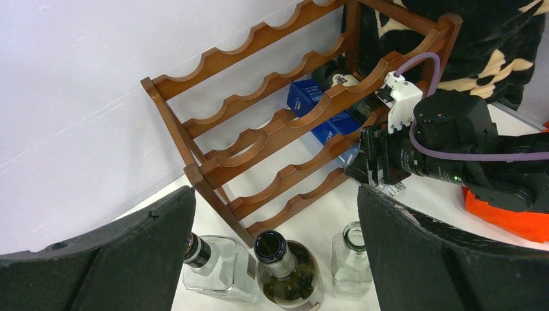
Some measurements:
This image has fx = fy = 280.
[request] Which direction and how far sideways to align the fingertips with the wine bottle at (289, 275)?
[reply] Right 1.2 cm
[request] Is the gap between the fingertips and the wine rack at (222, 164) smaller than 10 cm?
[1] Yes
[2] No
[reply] 2
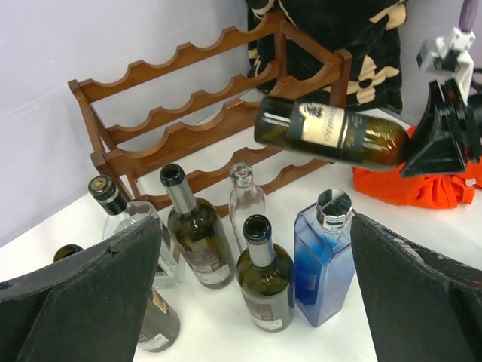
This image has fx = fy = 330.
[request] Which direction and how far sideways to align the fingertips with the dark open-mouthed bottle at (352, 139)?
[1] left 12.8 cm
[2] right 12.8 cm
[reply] 2
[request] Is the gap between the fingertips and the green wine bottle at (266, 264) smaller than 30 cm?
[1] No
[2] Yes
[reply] 2
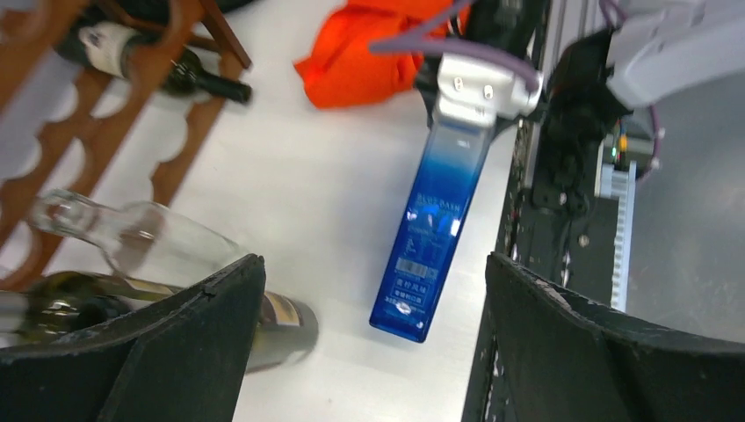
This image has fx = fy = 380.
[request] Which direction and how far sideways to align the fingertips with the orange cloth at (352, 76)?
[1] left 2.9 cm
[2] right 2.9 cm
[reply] 1
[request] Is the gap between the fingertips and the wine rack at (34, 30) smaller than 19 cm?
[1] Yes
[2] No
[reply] 2
